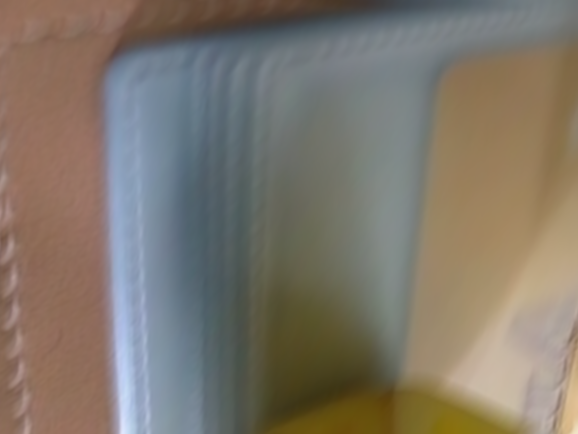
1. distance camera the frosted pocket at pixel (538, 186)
4 inches
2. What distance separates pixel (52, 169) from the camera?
3 inches
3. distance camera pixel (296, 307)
3 inches
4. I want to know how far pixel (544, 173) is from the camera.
4 inches
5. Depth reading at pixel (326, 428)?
3 inches
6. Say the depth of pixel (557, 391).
5 inches
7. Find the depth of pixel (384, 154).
3 inches
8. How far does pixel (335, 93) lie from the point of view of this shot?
3 inches
